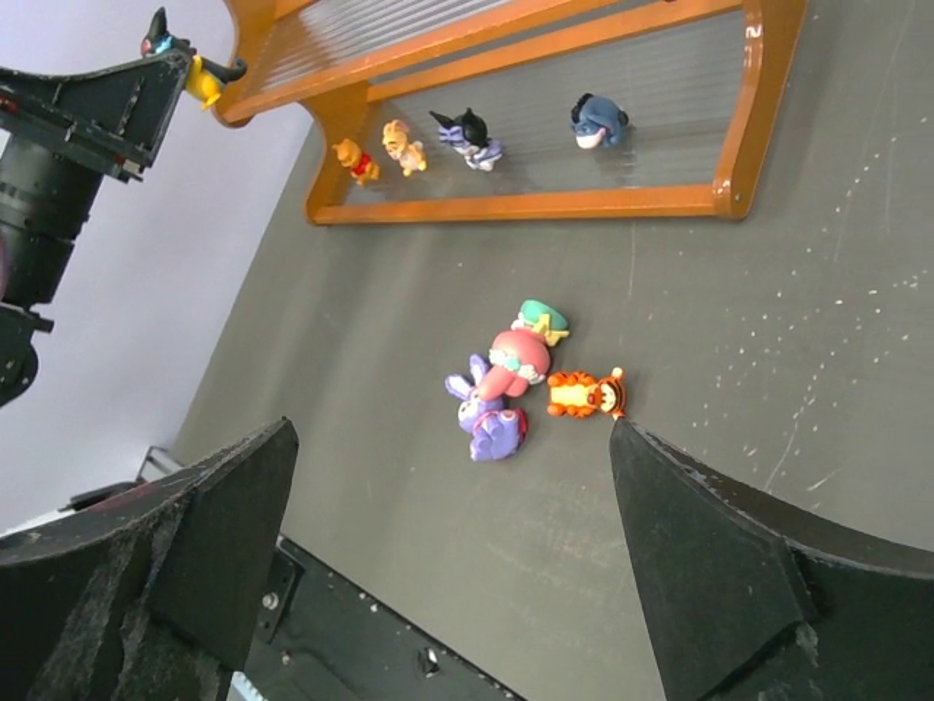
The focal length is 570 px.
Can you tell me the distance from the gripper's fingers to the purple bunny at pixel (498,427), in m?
About 0.239 meters.
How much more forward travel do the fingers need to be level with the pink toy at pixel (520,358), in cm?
Approximately 16.7 centimeters.
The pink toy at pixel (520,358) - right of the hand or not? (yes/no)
yes
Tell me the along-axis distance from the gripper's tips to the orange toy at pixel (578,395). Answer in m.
Around 0.135 meters to go.
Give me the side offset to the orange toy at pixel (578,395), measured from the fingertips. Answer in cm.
Approximately 7.5 centimeters to the right.
